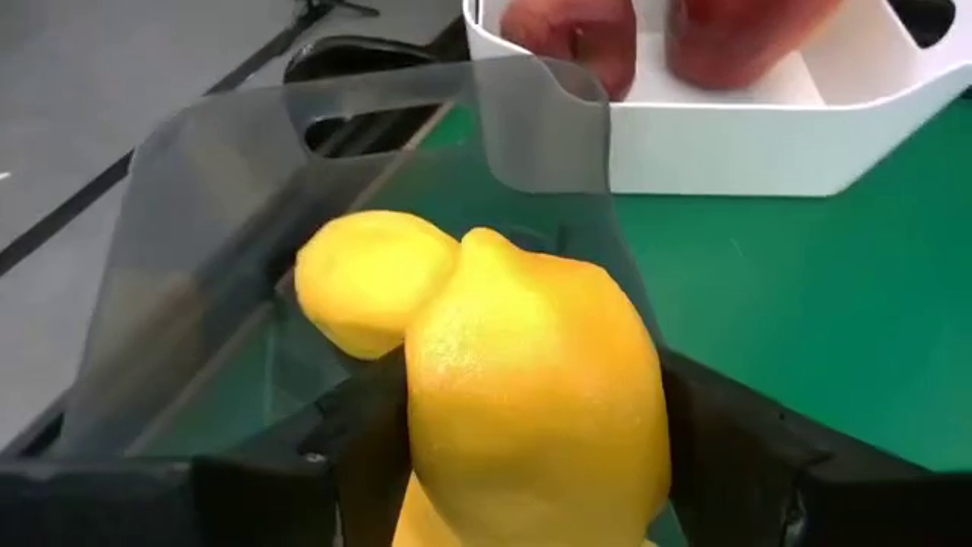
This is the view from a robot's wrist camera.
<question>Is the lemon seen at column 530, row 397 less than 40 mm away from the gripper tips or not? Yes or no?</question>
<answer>yes</answer>
